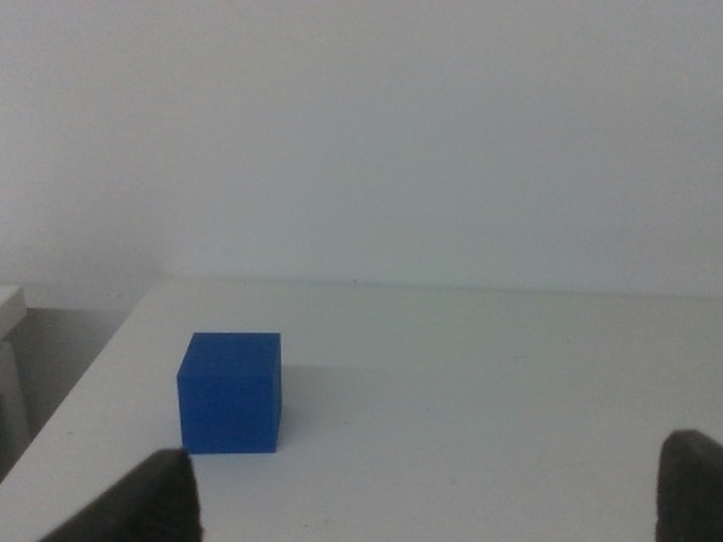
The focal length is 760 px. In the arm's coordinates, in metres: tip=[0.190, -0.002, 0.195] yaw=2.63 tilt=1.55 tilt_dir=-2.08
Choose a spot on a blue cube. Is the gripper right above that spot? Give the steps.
Blue cube: pixel (230, 370)
Going straight down, the gripper lands: below the picture
Error right in the picture ≈ -0.098 m
Error up in the picture ≈ 0.274 m
Picture right, in the arm's axes = (cos(yaw), sin(yaw)) = (cos(2.63), sin(2.63)) = (-0.872, 0.490)
Picture up, in the arm's axes = (-sin(yaw), cos(yaw)) = (-0.490, -0.872)
Move = error right * picture right + error up * picture up = -0.098 * (-0.872, 0.490) + 0.274 * (-0.490, -0.872) = (-0.049, -0.287) m
New position = tip + move = (0.190, -0.002) + (-0.049, -0.287) = (0.141, -0.289) m
Length of the move = sqrt((-0.049)^2 + (-0.287)^2) = 0.291 m
Lined up (within 0.02 m)? 0.291 >= 0.02, so no
